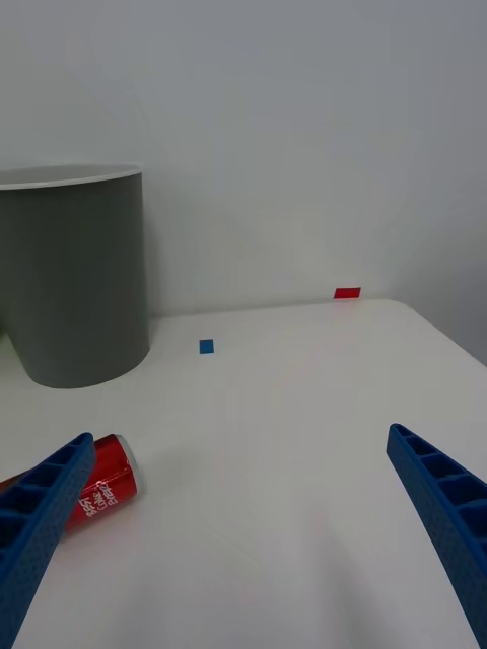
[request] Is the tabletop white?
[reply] Yes, it is white.
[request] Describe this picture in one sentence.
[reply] Two blue gripper fingers frame a white table against a pale wall, with a red can lying on its side at the left, a dark gray bin behind it, and small blue and red patches farther back.
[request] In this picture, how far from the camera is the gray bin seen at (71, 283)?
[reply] Approx. 39.9 centimetres.
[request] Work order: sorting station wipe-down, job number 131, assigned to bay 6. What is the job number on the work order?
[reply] 131
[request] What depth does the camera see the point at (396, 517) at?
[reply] Approx. 30.0 centimetres.
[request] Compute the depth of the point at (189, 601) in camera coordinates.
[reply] Approx. 25.1 centimetres.
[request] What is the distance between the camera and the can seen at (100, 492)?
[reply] Approx. 29.0 centimetres.
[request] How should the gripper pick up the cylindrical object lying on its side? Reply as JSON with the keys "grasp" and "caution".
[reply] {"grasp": "close the fingers across its rounded sides, near the middle", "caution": "squeeze gently so it does not dent, and avoid nudging it so it does not roll"}
